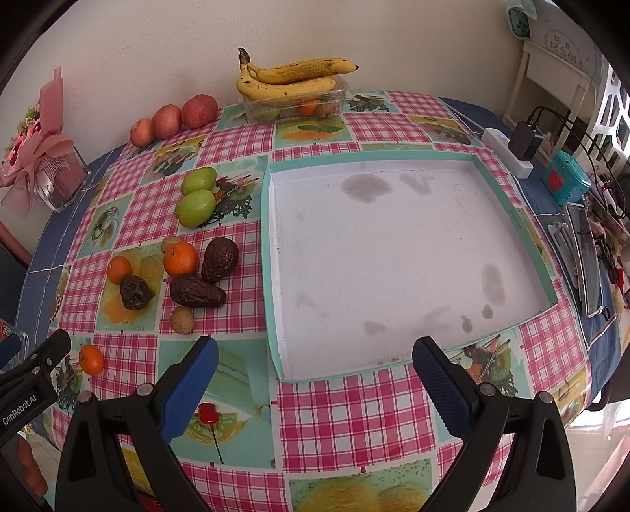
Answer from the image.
From where the picture was taken, point column 159, row 327 is about 0.206 m away.
From the lens, point column 318, row 387 is about 0.176 m away.
The range from the camera to point column 286, row 67 is 0.305 m.
Weighing point column 502, row 216 against point column 188, row 379 for camera distance, the nearer is point column 188, row 379.
From the lens, point column 235, row 279 is about 0.228 m away.
